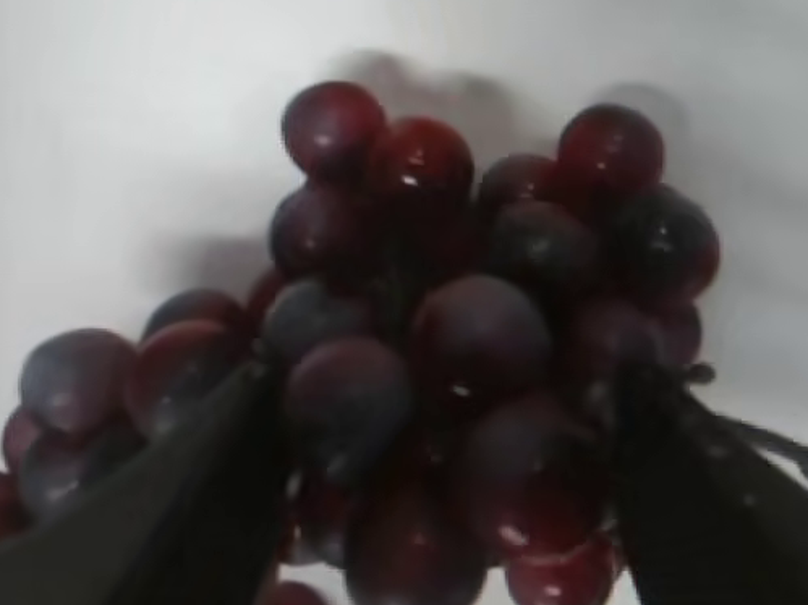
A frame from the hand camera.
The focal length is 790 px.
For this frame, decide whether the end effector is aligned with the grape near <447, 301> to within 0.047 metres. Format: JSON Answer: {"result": true}
